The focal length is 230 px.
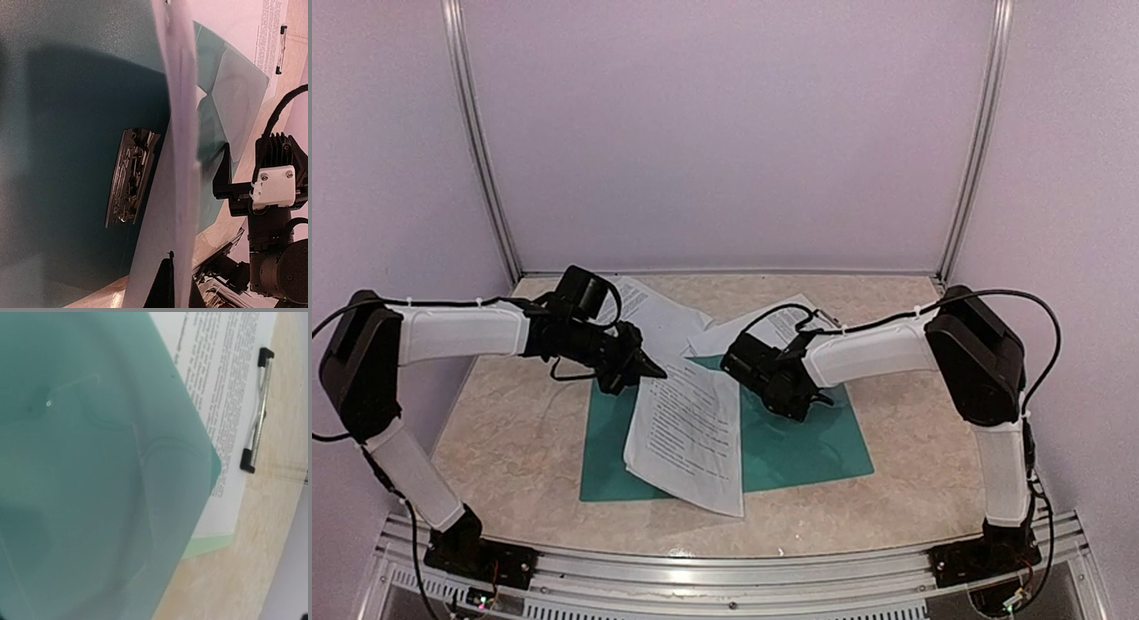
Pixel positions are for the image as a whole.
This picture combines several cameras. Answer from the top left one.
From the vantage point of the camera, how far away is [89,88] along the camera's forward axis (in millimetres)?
141

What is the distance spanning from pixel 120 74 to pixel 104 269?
206 millimetres

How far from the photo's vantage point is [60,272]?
185 millimetres

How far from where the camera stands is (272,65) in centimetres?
33.7

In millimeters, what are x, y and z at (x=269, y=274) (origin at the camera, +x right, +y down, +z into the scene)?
(106, 113, 172)

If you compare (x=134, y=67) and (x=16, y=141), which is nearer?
(x=16, y=141)

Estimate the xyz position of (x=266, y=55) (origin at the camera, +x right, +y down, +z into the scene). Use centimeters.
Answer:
(17.4, -15.6, 30.4)

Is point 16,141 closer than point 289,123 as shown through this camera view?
Yes

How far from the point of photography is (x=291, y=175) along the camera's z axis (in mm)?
185

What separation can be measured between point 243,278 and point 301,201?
41.3 centimetres

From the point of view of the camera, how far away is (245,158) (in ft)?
1.38

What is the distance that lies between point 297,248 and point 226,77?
0.20 m

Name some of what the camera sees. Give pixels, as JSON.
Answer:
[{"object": "sheet", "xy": [180, 128]}]

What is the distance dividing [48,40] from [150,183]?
16.0 centimetres

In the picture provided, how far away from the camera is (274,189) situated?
196mm

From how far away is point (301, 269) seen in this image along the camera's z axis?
0.467 ft

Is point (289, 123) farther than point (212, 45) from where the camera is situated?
Yes

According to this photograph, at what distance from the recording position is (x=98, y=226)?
0.20 metres
